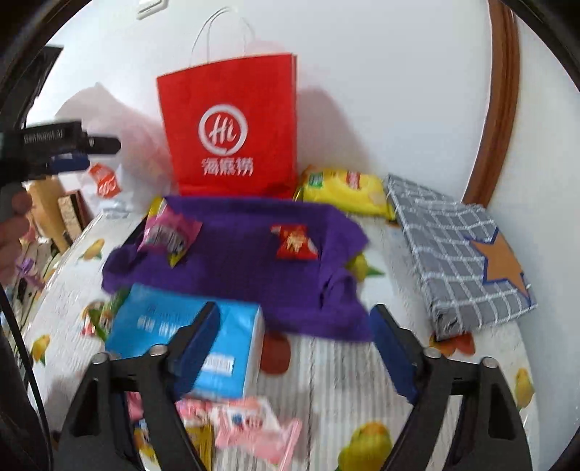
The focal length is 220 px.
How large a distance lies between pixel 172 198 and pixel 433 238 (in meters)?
0.472

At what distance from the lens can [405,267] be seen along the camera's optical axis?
305mm

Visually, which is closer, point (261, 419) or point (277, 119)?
point (261, 419)

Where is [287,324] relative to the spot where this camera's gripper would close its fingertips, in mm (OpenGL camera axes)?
(-8, -43, -91)

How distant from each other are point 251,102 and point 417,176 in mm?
400

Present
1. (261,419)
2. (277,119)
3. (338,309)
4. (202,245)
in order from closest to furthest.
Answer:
1. (261,419)
2. (338,309)
3. (277,119)
4. (202,245)

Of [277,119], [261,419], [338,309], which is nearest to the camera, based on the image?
[261,419]

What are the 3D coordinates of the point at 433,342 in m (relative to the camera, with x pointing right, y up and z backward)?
(0.165, -0.115, -0.210)

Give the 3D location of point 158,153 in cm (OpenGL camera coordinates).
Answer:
(-27.4, 18.8, -36.4)

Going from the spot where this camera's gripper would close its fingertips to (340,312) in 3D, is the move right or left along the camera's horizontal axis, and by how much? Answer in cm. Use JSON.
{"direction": "right", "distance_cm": 4.5}

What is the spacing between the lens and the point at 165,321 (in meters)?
0.171

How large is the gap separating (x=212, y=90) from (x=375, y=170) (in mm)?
369

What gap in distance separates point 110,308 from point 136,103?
48.0cm

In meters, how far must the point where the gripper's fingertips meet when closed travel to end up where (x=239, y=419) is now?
0.108

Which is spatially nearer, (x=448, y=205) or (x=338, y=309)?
(x=338, y=309)

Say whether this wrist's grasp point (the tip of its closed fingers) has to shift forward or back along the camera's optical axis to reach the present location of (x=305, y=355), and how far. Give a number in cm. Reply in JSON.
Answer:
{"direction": "forward", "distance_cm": 8.5}

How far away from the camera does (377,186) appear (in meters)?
0.403

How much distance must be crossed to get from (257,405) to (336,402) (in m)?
0.085

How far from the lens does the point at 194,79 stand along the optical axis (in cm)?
23.9

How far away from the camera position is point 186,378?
6.5 cm

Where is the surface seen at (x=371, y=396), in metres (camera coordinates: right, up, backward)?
(0.076, -0.149, -0.177)

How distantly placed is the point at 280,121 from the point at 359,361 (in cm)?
32.3

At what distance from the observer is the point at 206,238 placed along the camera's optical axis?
340 millimetres

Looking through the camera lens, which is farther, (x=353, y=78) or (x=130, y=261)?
(x=353, y=78)

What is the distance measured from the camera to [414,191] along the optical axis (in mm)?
419

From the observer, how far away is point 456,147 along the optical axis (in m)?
0.386

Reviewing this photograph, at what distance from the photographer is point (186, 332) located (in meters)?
0.078
